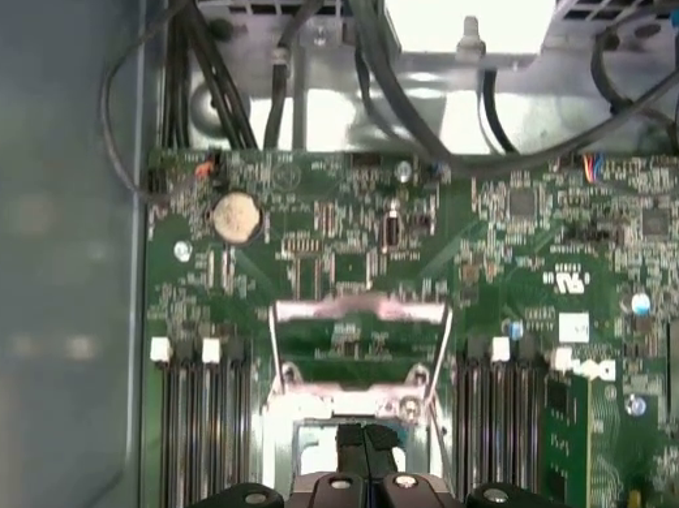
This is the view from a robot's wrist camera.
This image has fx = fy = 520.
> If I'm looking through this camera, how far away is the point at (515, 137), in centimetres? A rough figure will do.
24 centimetres from the camera.
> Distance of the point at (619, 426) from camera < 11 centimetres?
no
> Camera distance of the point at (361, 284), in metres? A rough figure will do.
Its depth is about 0.22 metres.
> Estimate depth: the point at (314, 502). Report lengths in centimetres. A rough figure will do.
I'd estimate 10 centimetres.
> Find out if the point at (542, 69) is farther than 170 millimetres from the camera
yes
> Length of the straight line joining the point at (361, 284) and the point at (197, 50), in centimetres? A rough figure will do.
My estimate is 13 centimetres.
